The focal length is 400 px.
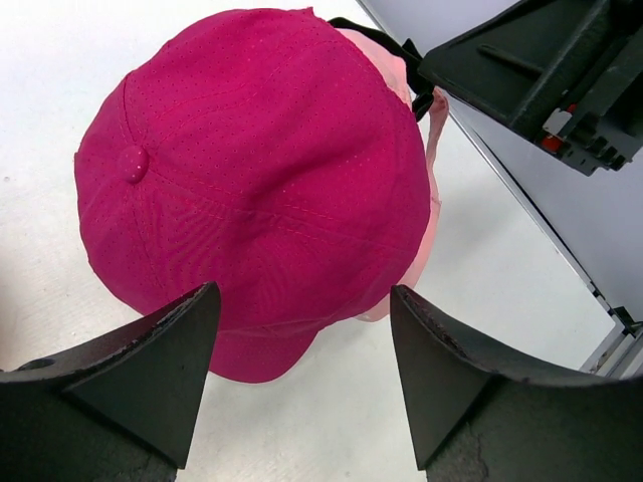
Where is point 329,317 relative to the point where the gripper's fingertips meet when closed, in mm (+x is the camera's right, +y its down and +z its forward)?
(10, 17, 38)

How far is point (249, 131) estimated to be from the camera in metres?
0.146

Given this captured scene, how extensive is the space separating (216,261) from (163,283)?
27 mm

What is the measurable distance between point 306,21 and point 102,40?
14.44 inches

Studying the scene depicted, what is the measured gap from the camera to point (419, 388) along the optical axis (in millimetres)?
106

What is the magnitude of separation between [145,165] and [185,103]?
29 millimetres

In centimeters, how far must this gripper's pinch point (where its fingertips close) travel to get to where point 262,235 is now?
3.0

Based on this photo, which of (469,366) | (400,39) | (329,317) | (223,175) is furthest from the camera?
(400,39)

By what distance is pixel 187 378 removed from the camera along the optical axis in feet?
0.369

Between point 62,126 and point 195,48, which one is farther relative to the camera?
point 62,126

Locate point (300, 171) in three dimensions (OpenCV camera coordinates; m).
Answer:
(-0.007, -0.029, 0.156)

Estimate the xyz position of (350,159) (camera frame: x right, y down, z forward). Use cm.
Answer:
(1.3, -3.6, 16.3)

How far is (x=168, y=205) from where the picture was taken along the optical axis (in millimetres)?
151

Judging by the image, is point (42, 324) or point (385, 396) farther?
point (385, 396)

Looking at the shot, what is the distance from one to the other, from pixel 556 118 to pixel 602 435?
145mm

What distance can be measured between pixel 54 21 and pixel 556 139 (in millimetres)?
501

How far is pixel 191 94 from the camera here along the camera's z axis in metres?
0.156

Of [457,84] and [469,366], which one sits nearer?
[469,366]

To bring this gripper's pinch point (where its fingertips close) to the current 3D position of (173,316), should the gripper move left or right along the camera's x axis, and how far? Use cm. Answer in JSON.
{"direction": "left", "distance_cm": 3.4}

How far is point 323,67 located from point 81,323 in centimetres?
30.0

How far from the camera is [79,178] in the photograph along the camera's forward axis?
17.9 cm

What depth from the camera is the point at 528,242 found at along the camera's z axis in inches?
19.36

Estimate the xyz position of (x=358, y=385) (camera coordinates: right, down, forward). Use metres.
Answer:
(0.037, 0.132, 0.374)

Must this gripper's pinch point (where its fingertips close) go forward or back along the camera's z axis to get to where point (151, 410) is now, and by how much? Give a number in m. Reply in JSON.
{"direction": "back", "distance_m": 0.061}

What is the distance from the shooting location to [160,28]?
453 millimetres

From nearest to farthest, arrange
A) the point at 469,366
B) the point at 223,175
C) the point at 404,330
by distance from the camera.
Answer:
the point at 469,366
the point at 404,330
the point at 223,175

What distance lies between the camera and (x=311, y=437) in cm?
34.7
